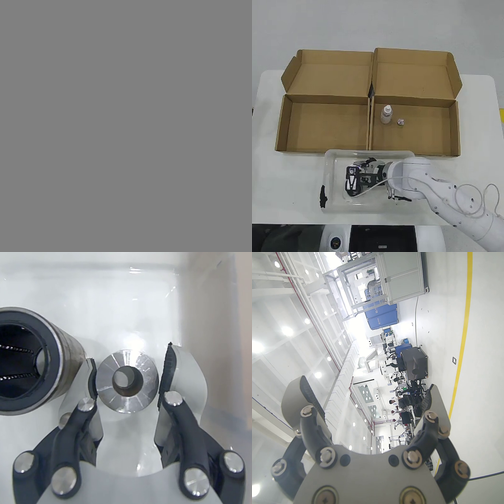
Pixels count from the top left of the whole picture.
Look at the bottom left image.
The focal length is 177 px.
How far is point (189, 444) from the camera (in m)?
0.07
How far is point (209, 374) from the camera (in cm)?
12.8
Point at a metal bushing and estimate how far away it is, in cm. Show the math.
Pixel: (128, 398)
Endpoints: (127, 349), (127, 413)
Apparent size = 413 - 349 = 64 px
Actual size ≈ 3.7 cm
Distance from the camera = focal length * actual size / apparent size = 177 * 3.7 / 64 = 10.2 cm
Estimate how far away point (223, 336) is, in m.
0.11
